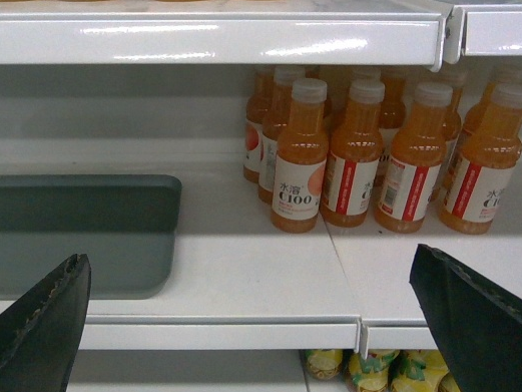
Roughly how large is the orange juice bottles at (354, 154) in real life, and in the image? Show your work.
Physical size ≈ 19.7 cm
Opposite edges: (343, 227), (367, 77)
Size in the image = sqrt((367 - 343)^2 + (227 - 77)^2) = 152 px
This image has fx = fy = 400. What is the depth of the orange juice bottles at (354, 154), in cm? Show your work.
Distance = focal length * physical size / size in the image = 400 * 19.7 / 152 = 51.8 cm
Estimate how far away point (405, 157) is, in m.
0.483
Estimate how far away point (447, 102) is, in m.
0.460
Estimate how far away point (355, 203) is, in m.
0.518
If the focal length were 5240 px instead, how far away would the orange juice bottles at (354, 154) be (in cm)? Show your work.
Distance = focal length * physical size / size in the image = 5240 * 19.7 / 152 = 679.1 cm
